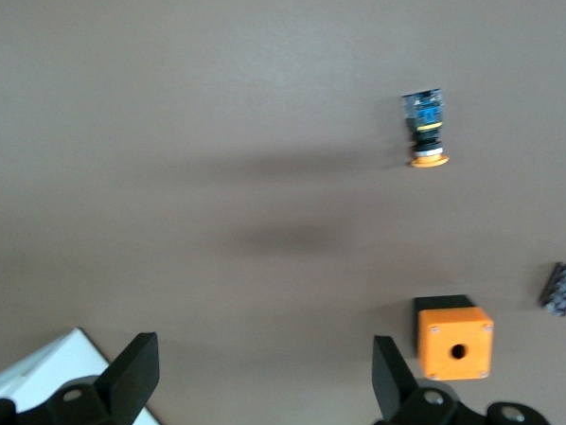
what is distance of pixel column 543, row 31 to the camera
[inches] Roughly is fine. 15 inches.
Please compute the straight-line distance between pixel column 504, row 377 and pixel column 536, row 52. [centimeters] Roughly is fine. 42 centimeters.
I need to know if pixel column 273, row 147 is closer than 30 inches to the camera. Yes.
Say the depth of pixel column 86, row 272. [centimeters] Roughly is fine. 48 centimeters.
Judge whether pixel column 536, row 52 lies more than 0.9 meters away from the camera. No.
